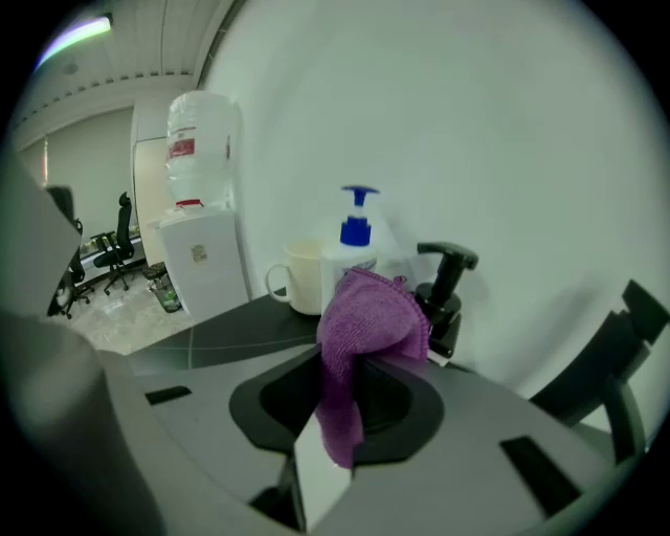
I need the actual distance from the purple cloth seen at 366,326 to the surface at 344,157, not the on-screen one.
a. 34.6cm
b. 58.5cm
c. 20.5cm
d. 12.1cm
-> c
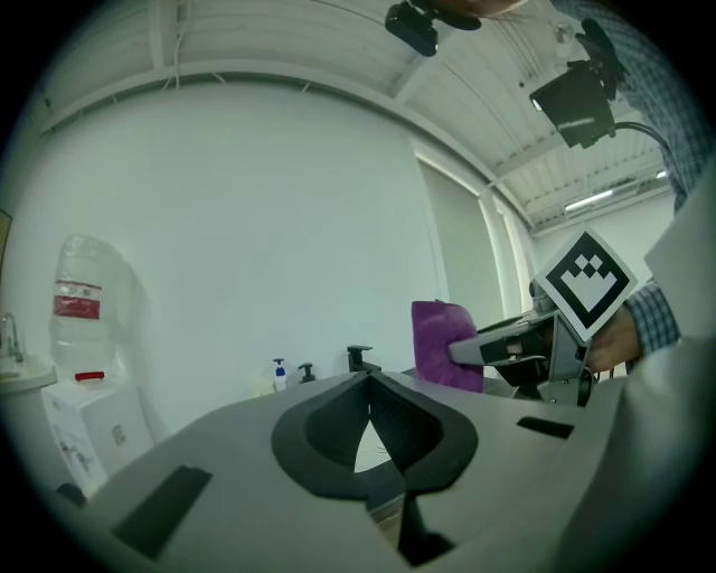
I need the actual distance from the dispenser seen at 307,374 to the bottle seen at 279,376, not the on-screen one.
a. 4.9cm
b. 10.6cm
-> b
